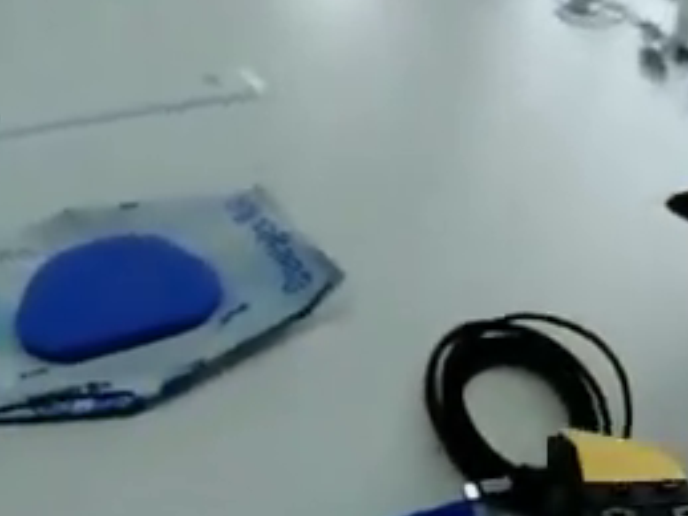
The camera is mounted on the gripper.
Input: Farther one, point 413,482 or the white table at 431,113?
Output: white table at 431,113
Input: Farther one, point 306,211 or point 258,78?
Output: point 258,78
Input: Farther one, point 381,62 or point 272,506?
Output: point 381,62
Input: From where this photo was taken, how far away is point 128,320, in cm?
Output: 26.4
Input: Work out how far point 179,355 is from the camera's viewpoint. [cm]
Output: 26.3
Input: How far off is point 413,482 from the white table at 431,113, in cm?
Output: 35.7
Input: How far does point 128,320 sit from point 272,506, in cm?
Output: 11.6
